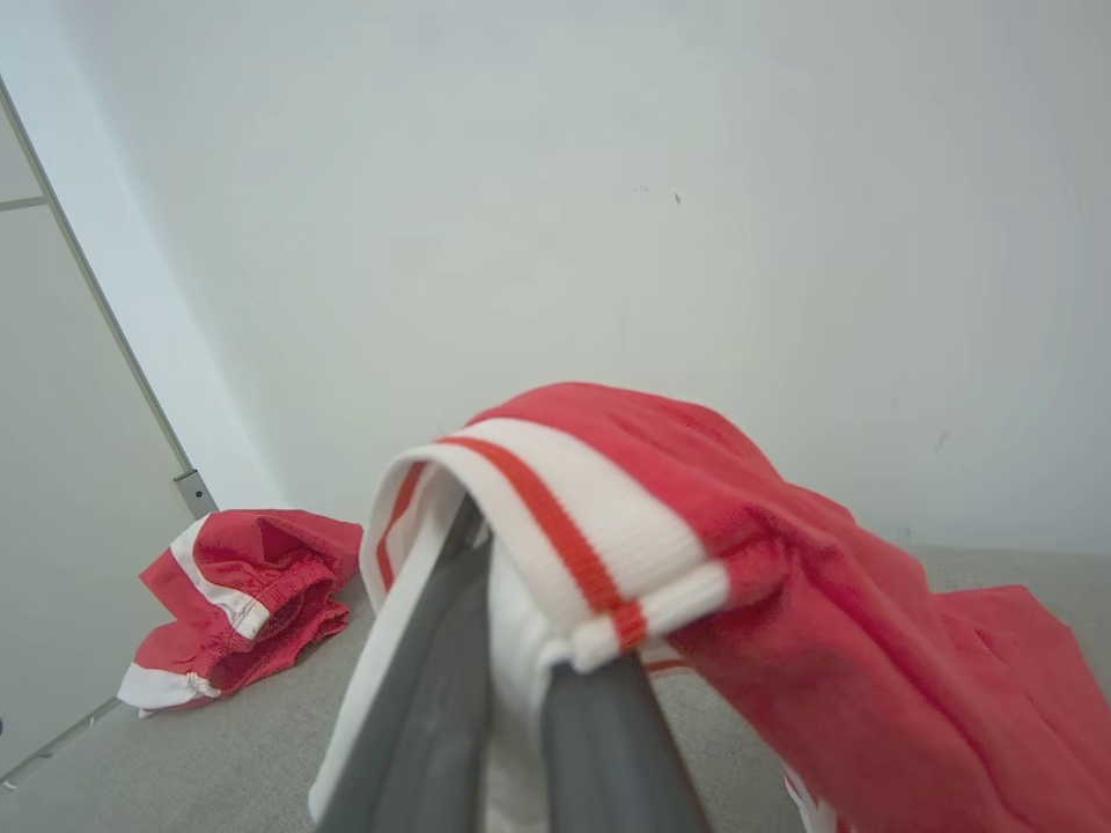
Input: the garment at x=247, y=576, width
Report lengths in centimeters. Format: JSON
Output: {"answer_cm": 12.7}
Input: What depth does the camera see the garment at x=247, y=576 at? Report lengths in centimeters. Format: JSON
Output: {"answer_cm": 41.0}
